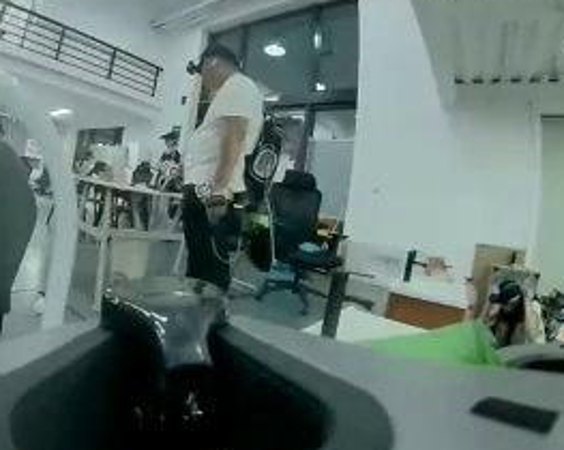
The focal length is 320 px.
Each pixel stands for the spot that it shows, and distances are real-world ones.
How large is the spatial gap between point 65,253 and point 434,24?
3.220 m

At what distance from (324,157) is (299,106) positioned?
98.3cm

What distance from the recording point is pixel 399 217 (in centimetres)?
454.4

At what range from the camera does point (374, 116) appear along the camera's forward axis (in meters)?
4.609

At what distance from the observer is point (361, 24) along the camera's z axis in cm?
454.2

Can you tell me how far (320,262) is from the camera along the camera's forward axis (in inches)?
114.39

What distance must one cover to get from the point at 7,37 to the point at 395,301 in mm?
6147

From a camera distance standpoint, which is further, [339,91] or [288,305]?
[339,91]

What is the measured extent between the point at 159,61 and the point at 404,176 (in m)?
5.334

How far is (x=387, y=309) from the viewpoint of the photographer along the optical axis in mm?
1827

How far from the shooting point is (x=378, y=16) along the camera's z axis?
173.70 inches

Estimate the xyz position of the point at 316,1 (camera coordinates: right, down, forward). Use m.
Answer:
(0.828, -3.713, 4.887)

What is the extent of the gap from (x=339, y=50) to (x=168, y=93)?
3.570m

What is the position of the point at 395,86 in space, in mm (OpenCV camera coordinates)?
(1684, -1848, 4448)

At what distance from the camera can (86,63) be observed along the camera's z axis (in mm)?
4666

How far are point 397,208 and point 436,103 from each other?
4.815 feet

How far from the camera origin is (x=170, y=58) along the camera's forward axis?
608.5 centimetres

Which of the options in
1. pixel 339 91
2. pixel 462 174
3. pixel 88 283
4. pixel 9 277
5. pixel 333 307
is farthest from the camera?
pixel 339 91

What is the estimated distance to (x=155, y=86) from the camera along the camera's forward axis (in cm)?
610.9

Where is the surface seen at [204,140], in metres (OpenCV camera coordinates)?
(-0.349, -0.397, 1.457)

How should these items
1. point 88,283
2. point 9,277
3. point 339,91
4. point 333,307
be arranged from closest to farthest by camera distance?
point 9,277, point 333,307, point 88,283, point 339,91

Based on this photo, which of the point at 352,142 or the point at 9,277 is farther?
the point at 352,142

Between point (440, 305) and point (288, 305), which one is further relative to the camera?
point (288, 305)
